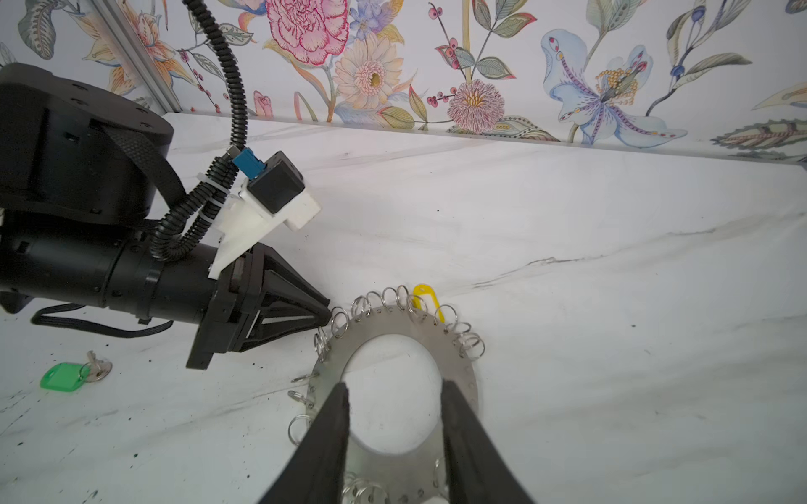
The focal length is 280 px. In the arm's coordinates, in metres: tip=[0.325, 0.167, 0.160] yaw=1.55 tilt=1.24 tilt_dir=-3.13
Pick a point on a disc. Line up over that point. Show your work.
Disc: at (406, 324)
Spot straight below the gripper: (412, 467)
Offset right in the picture ≈ 0.000 m
Offset up in the picture ≈ 0.103 m
Picture right, in the arm's axes = (cos(yaw), sin(yaw)) = (cos(1.55), sin(1.55)) = (0.021, 1.000)
Picture up, in the arm's axes = (-sin(yaw), cos(yaw)) = (-1.000, 0.021)
Move = offset right × picture right + offset up × picture up = 0.000 × (0.021, 1.000) + 0.103 × (-1.000, 0.021) = (-0.103, 0.002) m
New position = tip + move = (0.325, 0.167) + (-0.103, 0.002) = (0.222, 0.169) m
Distance to move = √((-0.103)² + 0.002²) = 0.103 m
Lined up before the move (within 0.02 m)? 0.103 ≥ 0.02, so no
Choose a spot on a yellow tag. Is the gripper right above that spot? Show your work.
Yellow tag: at (423, 291)
Spot straight below the gripper: (412, 467)
Offset right in the picture ≈ 0.019 m
Offset up in the picture ≈ 0.136 m
Picture right, in the arm's axes = (cos(yaw), sin(yaw)) = (cos(1.55), sin(1.55)) = (0.021, 1.000)
Picture up, in the arm's axes = (-sin(yaw), cos(yaw)) = (-1.000, 0.021)
Move = offset right × picture right + offset up × picture up = 0.019 × (0.021, 1.000) + 0.136 × (-1.000, 0.021) = (-0.136, 0.022) m
New position = tip + move = (0.325, 0.167) + (-0.136, 0.022) = (0.189, 0.189) m
Distance to move = √((-0.136)² + 0.022²) = 0.138 m
Lined up (within 0.02 m)? 0.138 ≥ 0.02, so no
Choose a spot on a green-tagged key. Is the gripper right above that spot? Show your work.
Green-tagged key: at (63, 376)
Spot straight below the gripper: (412, 467)
Offset right in the picture ≈ -0.328 m
Offset up in the picture ≈ 0.070 m
Picture right, in the arm's axes = (cos(yaw), sin(yaw)) = (cos(1.55), sin(1.55)) = (0.021, 1.000)
Picture up, in the arm's axes = (-sin(yaw), cos(yaw)) = (-1.000, 0.021)
Move = offset right × picture right + offset up × picture up = -0.328 × (0.021, 1.000) + 0.070 × (-1.000, 0.021) = (-0.077, -0.327) m
New position = tip + move = (0.325, 0.167) + (-0.077, -0.327) = (0.248, -0.160) m
Distance to move = √((-0.077)² + (-0.327)²) = 0.336 m
Lined up (within 0.02 m)? 0.336 ≥ 0.02, so no
